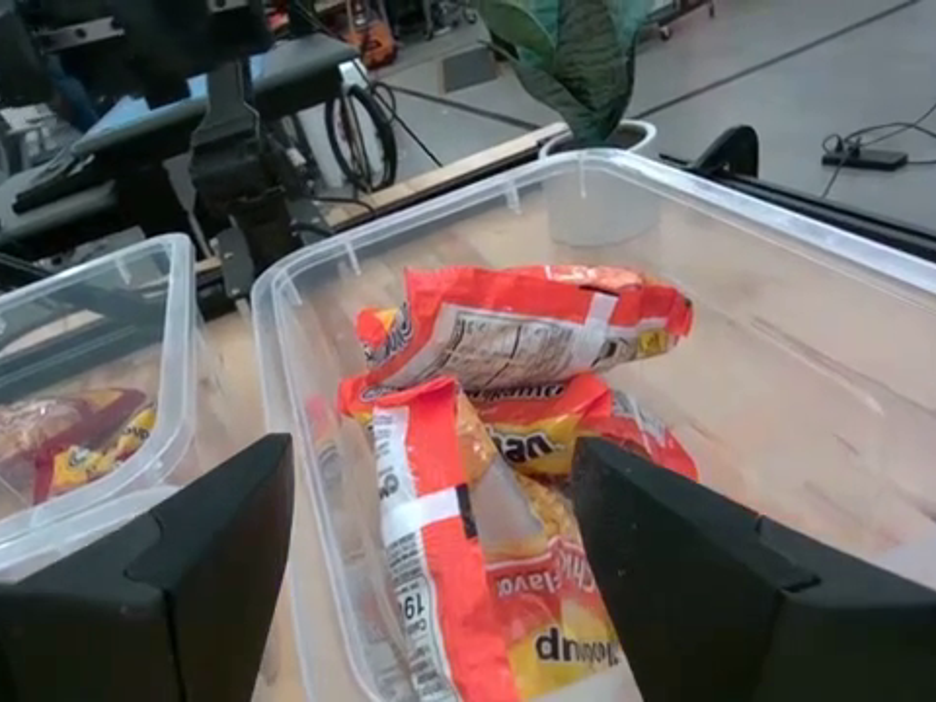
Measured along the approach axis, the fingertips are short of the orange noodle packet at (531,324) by 112 mm.
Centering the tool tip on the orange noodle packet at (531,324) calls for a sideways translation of 42 mm right.
